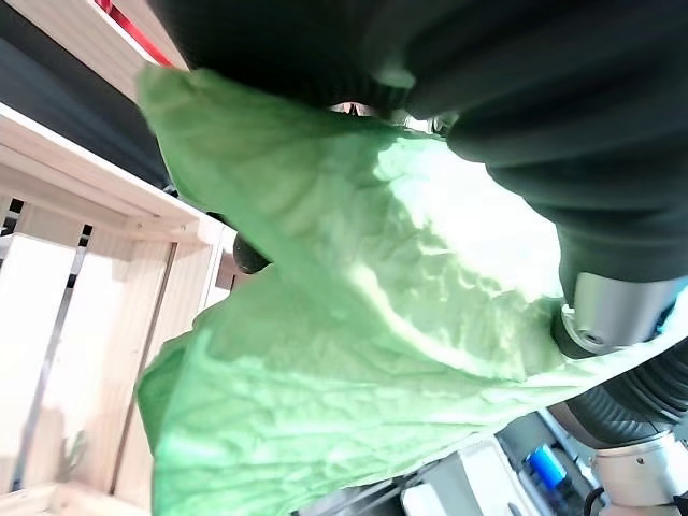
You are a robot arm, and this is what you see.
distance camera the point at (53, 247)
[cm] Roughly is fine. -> Around 40 centimetres.
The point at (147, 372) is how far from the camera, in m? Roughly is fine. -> Around 0.11 metres.
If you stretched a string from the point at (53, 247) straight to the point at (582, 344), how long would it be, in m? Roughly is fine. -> Around 0.52 metres.
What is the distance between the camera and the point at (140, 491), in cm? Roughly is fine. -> Around 39 centimetres.
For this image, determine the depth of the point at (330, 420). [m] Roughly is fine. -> Around 0.10 metres.
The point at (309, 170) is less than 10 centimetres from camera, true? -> Yes.
